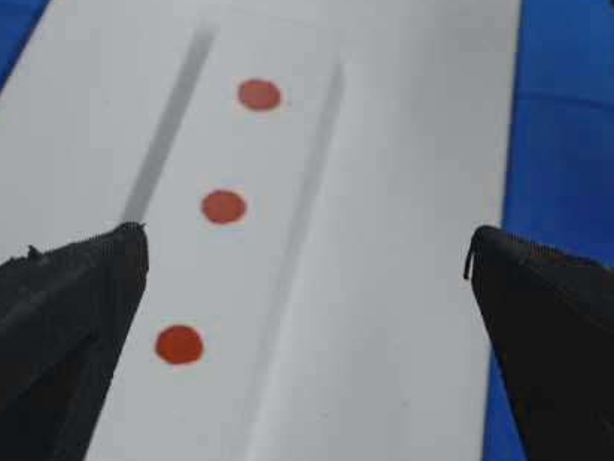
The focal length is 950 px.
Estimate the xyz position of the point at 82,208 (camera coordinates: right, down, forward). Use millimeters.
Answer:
(-91, -9, 385)

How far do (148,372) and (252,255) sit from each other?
6.0 centimetres

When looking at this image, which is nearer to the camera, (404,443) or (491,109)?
(404,443)

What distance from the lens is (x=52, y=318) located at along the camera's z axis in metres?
0.122

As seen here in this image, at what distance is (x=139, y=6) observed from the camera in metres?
0.455

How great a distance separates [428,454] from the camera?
0.337 meters

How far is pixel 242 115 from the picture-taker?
396 millimetres

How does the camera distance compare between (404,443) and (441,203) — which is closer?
(404,443)

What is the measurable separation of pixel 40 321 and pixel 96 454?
20.2 centimetres

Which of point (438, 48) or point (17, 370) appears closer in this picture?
point (17, 370)

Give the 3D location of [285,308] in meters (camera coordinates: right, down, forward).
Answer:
(-0.008, 0.030, 0.364)

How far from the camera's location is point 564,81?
0.456 metres

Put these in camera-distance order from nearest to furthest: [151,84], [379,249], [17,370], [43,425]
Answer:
[17,370]
[43,425]
[379,249]
[151,84]

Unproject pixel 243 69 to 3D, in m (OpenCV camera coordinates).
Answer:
(-0.027, -0.070, 0.411)

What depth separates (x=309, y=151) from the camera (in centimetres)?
38.9

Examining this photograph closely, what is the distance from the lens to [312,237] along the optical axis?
38.5cm

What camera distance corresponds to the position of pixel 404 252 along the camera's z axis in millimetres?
385

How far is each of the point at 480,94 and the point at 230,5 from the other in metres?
0.128

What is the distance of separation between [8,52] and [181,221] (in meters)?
0.141

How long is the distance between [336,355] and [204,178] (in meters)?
0.087

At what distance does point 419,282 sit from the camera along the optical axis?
37.7 cm

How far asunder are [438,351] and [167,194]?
0.120m

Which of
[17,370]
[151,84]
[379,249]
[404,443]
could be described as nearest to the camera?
[17,370]
